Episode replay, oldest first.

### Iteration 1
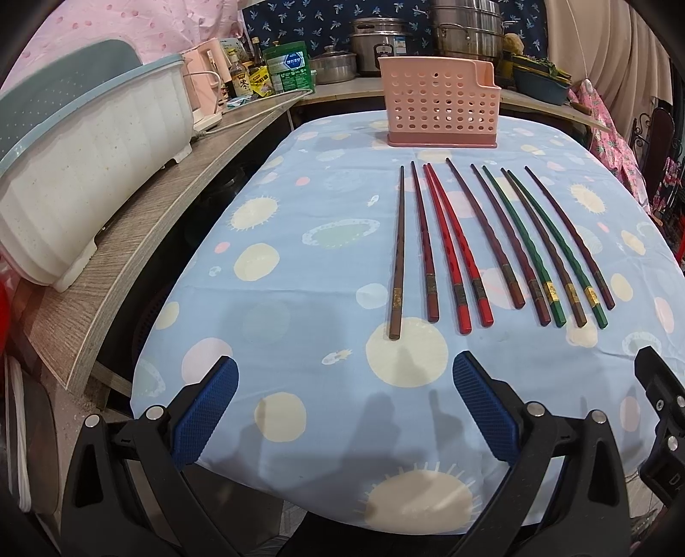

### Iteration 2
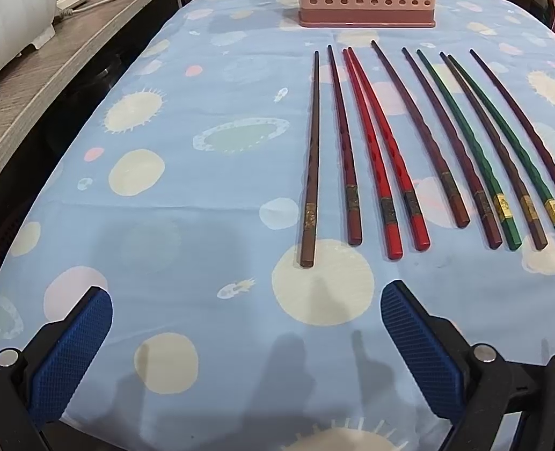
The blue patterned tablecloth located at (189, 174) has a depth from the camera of 0.230 meters.
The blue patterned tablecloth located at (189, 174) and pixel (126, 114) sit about 0.123 meters from each other.
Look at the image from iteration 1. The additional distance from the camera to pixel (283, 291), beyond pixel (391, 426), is 0.082 meters.
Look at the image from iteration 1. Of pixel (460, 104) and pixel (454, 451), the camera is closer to pixel (454, 451).
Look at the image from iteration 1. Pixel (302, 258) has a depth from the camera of 0.239 meters.
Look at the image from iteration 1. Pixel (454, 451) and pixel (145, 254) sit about 0.296 meters from each other.
